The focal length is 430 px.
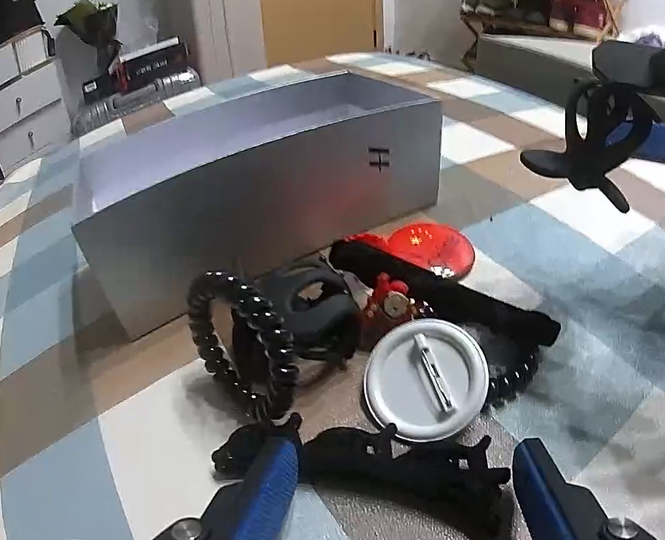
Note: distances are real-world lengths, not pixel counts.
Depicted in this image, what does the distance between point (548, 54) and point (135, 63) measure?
1.28m

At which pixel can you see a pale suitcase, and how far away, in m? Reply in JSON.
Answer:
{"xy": [218, 16], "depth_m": 1.398}

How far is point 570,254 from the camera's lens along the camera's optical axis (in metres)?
0.20

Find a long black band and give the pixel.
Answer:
(459, 298)

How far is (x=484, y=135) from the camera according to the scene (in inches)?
12.76

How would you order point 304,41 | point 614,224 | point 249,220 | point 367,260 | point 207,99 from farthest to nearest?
1. point 304,41
2. point 207,99
3. point 614,224
4. point 249,220
5. point 367,260

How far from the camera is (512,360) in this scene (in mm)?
147

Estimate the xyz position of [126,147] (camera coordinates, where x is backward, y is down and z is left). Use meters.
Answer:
(-0.220, -0.075, 0.121)

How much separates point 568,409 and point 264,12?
2.34 m

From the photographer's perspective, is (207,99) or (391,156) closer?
(391,156)

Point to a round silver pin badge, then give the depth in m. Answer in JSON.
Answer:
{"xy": [426, 379], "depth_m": 0.133}

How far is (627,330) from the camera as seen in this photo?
0.15 metres

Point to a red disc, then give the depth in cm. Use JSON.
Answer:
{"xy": [435, 250], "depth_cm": 19.5}

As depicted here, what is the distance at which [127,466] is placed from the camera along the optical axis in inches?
5.16

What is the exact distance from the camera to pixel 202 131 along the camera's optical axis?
9.50 inches

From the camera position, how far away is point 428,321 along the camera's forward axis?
0.461 feet

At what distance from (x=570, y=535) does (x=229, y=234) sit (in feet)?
0.54

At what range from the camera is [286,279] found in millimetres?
150

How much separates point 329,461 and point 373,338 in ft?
0.17

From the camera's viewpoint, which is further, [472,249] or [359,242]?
[472,249]

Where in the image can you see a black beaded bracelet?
[245,339]

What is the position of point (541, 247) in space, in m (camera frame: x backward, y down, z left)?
(-0.201, -0.014, -0.107)

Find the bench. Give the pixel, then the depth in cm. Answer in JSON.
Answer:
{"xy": [645, 298], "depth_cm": 16.6}
